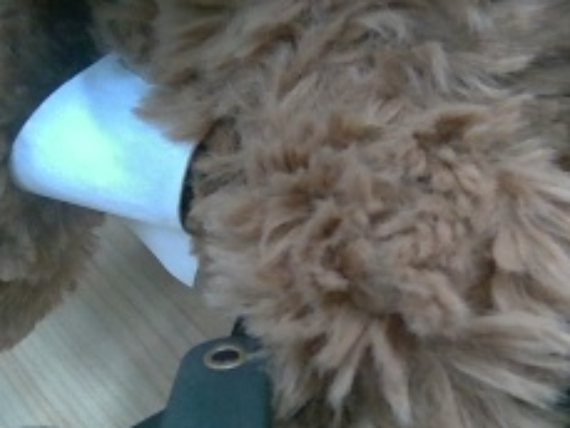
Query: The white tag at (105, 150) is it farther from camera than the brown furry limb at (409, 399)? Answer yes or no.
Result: Yes
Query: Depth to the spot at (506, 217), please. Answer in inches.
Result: About 2.6 in
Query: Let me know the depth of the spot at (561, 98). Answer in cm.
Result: About 7.3 cm
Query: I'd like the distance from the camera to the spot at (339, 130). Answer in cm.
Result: About 7.1 cm
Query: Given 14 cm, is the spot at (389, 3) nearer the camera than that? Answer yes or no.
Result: Yes
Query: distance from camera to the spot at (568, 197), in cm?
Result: About 6.8 cm
